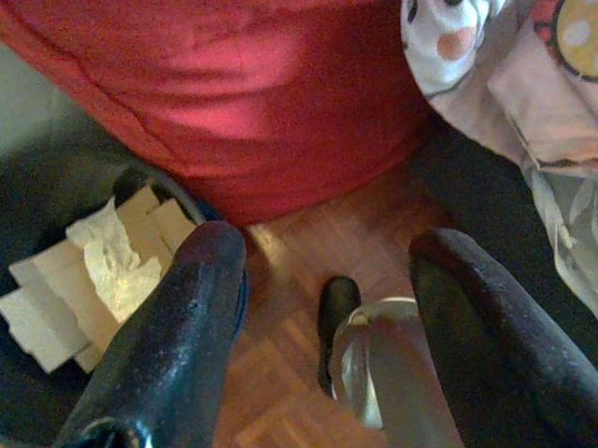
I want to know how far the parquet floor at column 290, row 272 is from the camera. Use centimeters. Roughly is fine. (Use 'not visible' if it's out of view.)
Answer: 64
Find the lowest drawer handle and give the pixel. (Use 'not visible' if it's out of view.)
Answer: not visible
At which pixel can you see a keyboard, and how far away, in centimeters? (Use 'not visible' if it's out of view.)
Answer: not visible
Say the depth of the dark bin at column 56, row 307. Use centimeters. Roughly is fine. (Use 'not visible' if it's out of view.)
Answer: 47
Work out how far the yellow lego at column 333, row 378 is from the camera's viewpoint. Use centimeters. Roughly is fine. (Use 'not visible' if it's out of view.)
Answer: not visible
